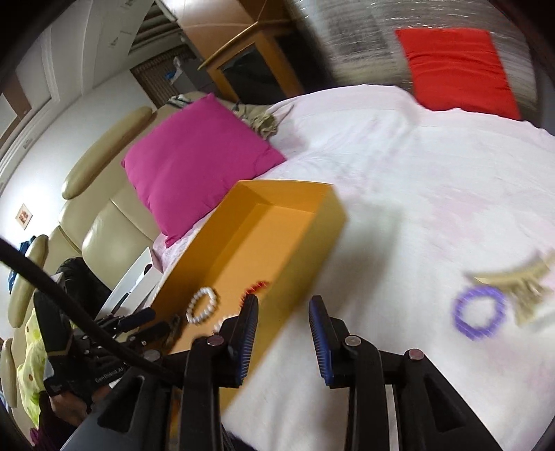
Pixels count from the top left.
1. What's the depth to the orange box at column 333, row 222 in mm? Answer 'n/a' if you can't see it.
239
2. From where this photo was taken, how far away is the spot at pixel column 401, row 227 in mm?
230
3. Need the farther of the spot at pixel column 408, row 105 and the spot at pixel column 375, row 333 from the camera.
spot at pixel column 408, row 105
